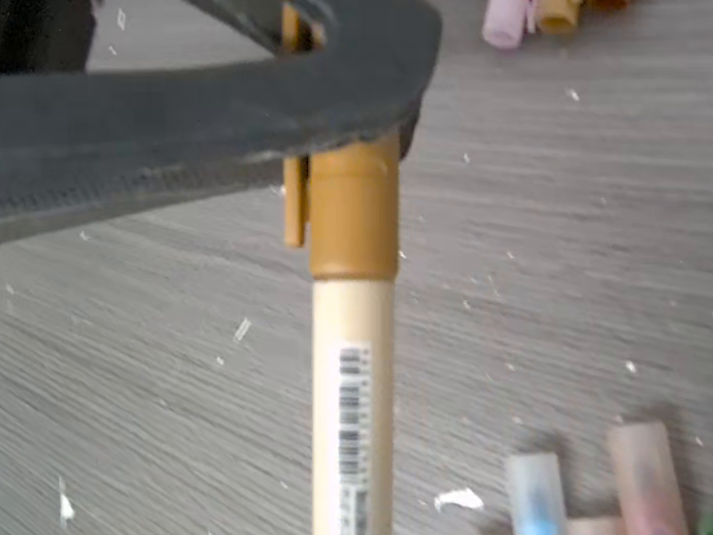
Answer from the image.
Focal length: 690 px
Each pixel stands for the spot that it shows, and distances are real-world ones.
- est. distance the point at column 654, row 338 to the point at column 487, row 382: 2 inches.
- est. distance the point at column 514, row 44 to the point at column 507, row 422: 5 inches.
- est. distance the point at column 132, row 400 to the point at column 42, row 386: 3 inches.
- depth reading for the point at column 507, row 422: 9 inches.
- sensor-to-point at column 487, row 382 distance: 9 inches.
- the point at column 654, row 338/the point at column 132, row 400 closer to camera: The point at column 654, row 338.
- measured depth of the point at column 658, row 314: 8 inches.
